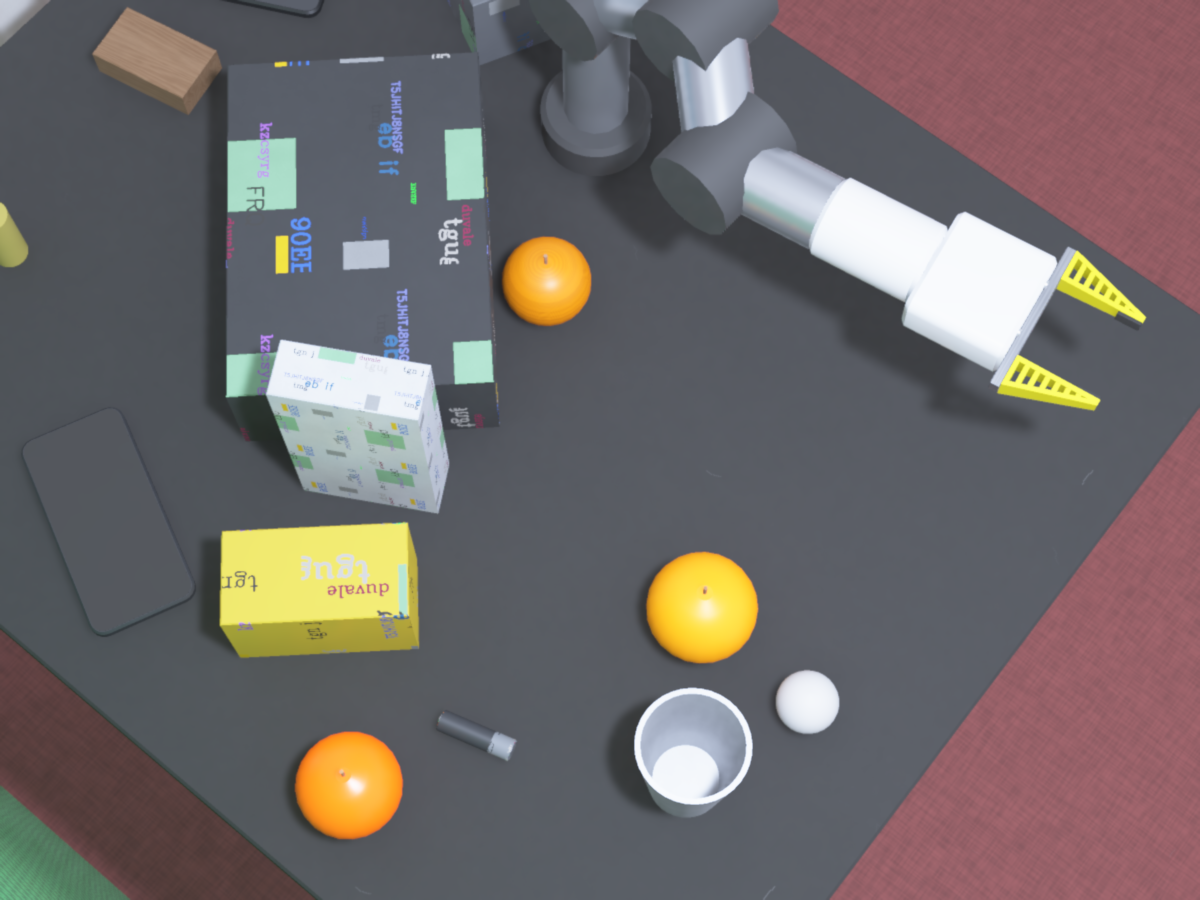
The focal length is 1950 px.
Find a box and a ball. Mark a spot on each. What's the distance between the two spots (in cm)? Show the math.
Box: pixel (319, 590), depth ~ 120.3 cm
Ball: pixel (807, 702), depth ~ 121.7 cm
Difference across the image ~ 31.0 cm
Depth difference = 121.7 - 120.3 = 1.4 cm
Straight-line distance = sqrt(difference across the image**2 + depth difference**2) = sqrt(31.0**2 + 1.4**2) = 31.0 cm
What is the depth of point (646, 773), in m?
1.14
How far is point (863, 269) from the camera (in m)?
1.13
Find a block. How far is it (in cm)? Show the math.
Position in the image: (157, 60)
Opposite edges: (106, 35), (208, 85)
Size in the image = sqrt((208 - 106)**2 + (85 - 35)**2) = 114 px
Actual size ~ 8.2 cm
Depth = focal length * actual size / size in the image = 1950 * 8.2 / 114 = 140.3 cm
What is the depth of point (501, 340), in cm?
134.9
